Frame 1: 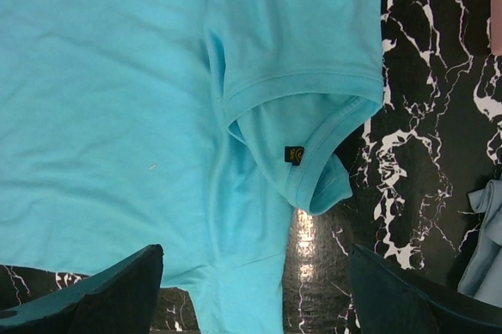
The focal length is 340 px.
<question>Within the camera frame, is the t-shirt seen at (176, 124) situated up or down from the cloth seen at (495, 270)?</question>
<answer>up</answer>
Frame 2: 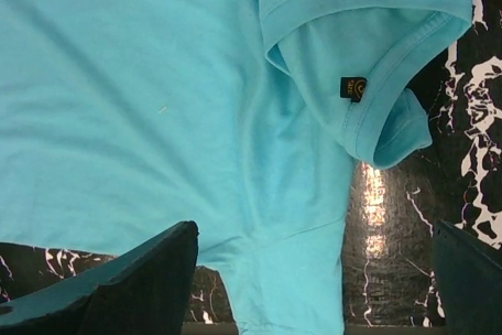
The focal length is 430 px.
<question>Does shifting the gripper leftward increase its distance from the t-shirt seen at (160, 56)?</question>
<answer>No</answer>
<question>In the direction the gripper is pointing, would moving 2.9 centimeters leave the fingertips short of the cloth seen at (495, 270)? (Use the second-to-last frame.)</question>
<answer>Yes</answer>
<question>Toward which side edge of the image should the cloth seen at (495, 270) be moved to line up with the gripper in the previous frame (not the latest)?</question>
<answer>left</answer>
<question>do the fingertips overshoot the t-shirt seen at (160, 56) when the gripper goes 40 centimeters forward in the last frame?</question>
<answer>Yes</answer>
